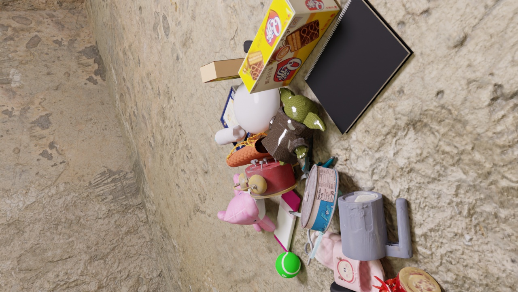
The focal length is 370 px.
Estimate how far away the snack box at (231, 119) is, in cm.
103.2
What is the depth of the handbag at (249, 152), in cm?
92.1
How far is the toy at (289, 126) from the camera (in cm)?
78.5
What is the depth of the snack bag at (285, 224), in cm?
96.4
